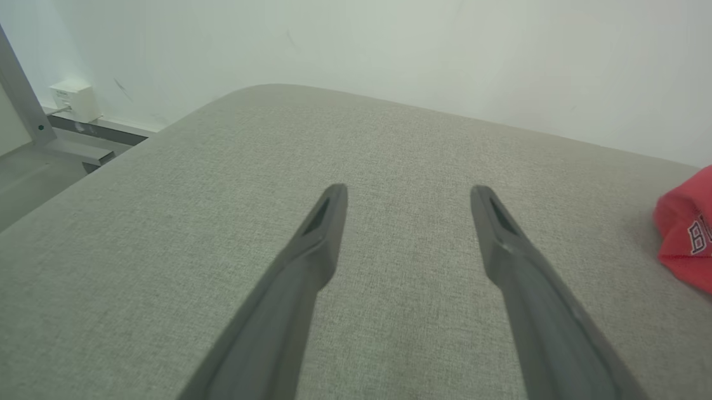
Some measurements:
The width of the small white box is 10 cm.
The z-distance from the camera to the small white box is 73 cm.
